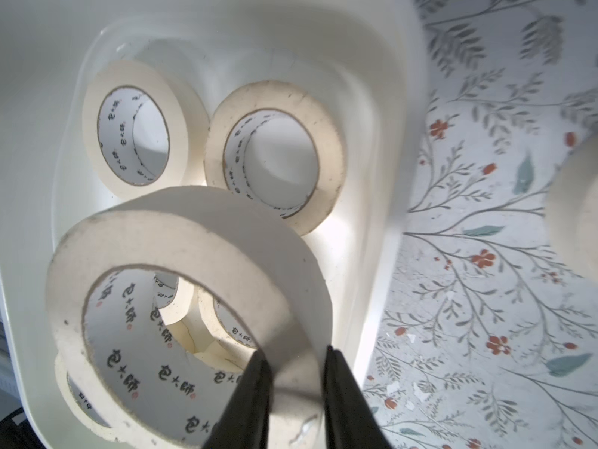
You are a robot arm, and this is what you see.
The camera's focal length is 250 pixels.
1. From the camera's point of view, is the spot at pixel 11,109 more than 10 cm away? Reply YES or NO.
YES
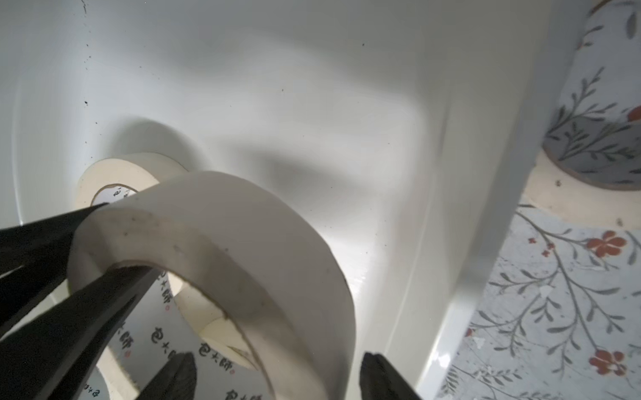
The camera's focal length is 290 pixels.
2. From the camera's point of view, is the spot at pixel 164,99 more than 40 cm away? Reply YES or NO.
NO
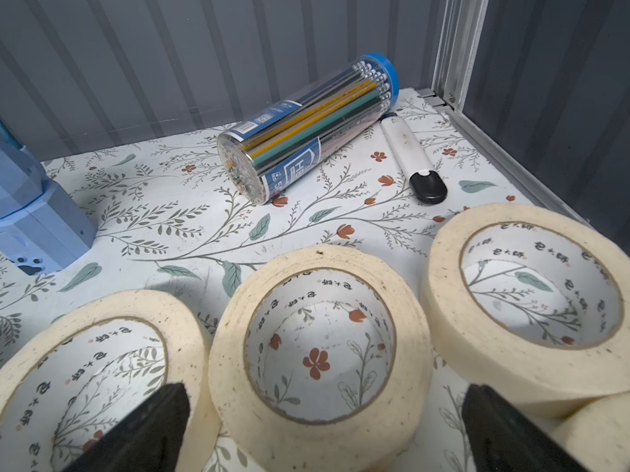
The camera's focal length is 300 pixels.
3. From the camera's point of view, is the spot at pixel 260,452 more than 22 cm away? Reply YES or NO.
NO
